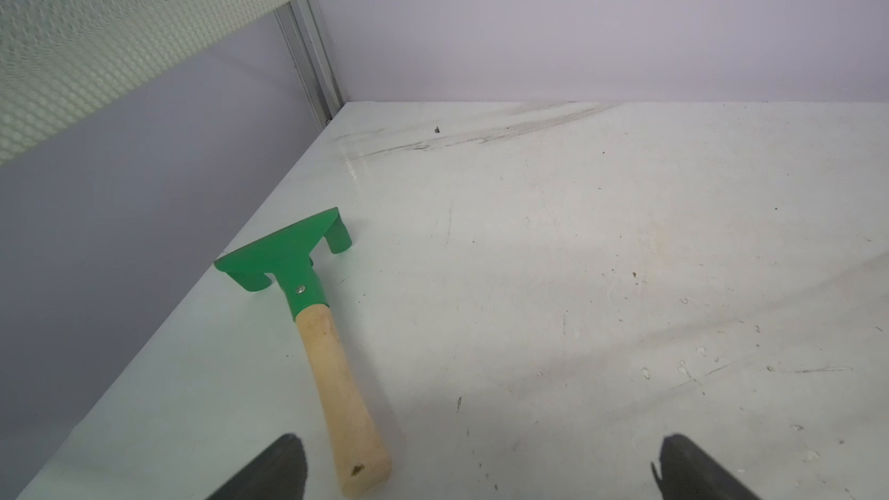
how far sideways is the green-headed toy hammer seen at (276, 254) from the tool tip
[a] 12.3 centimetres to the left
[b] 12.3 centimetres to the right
a
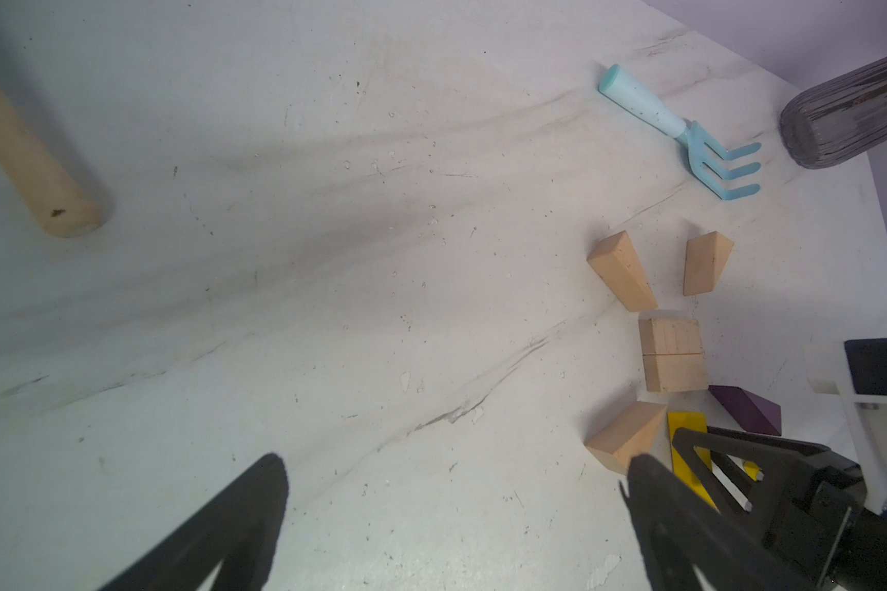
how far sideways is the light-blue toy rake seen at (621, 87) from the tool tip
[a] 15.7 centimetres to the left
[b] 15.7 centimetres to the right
b
